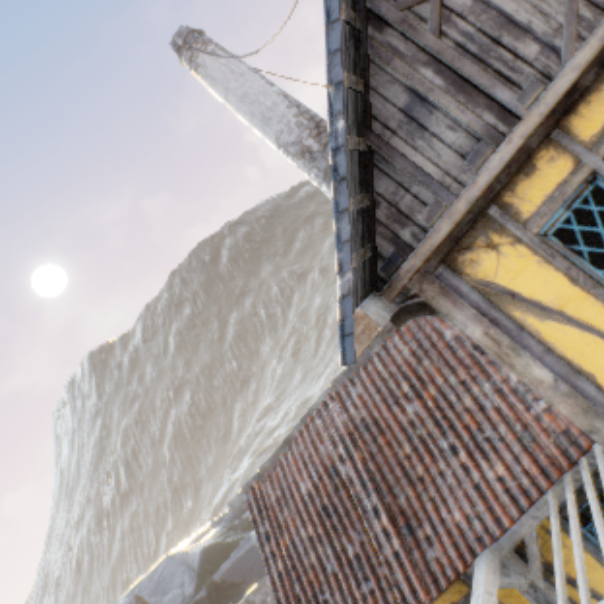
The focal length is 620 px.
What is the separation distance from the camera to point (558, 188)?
4.98m

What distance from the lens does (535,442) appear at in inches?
337

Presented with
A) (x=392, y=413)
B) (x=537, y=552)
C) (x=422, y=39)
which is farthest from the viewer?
(x=392, y=413)

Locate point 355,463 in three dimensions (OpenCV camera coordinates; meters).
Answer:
(0.91, 2.60, 10.82)

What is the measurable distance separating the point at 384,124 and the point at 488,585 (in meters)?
5.95

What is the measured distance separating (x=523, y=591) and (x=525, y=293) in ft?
17.6

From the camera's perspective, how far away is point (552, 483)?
825cm

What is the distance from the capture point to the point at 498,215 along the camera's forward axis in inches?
203

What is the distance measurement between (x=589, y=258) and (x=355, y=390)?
670 cm

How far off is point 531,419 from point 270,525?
5509mm

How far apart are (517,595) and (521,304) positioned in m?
5.69

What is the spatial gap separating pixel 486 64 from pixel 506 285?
1.84 meters

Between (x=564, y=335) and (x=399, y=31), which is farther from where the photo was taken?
(x=564, y=335)

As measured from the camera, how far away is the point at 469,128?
15.9 feet

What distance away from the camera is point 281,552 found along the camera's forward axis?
11.6 m

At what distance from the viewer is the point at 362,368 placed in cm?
1131

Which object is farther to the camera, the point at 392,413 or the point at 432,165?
the point at 392,413

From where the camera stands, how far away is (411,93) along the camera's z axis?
4.93 m

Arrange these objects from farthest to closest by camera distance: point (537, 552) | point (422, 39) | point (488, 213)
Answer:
point (537, 552), point (488, 213), point (422, 39)

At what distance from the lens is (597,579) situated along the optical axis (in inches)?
346

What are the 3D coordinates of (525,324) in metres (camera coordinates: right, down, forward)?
(1.90, 0.15, 5.32)

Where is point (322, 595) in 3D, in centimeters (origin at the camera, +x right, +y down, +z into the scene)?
(35, 459, 1072)

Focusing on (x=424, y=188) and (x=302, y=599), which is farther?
(x=302, y=599)
